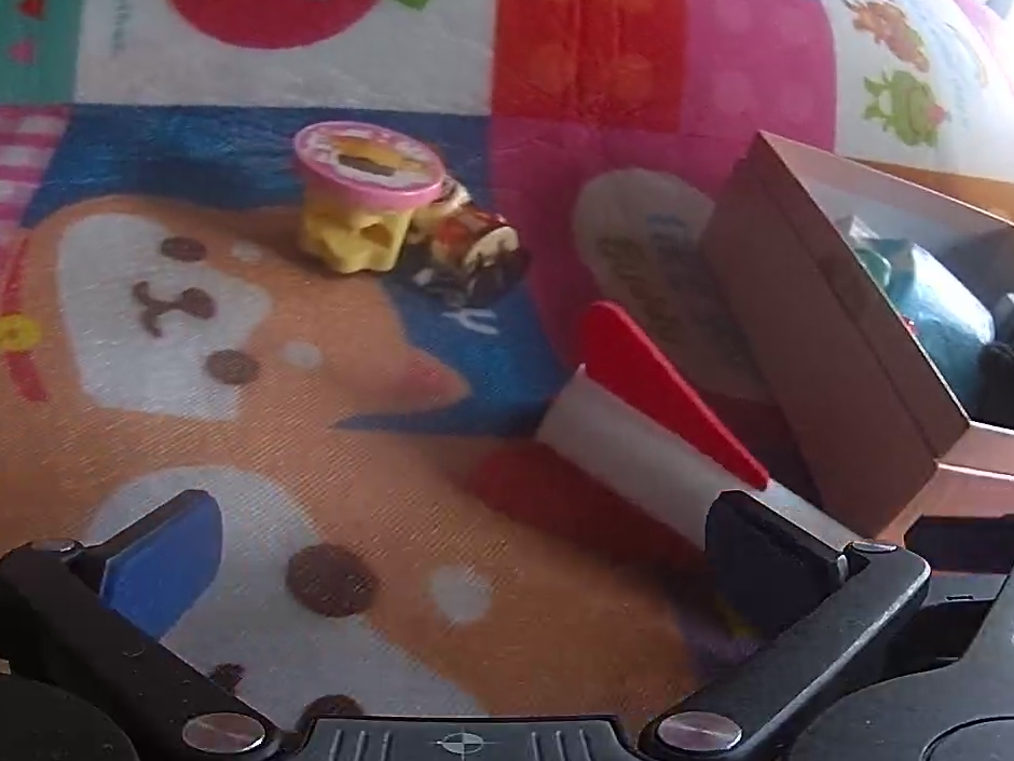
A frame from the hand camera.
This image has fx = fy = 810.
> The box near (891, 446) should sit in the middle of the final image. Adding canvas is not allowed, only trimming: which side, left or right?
Left
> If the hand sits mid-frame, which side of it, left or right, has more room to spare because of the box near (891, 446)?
Left
